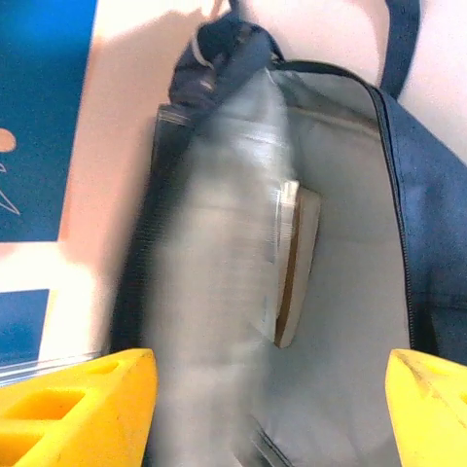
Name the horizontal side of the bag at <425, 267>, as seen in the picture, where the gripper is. left
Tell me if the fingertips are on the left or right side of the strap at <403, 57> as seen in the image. left
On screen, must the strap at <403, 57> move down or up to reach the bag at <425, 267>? down
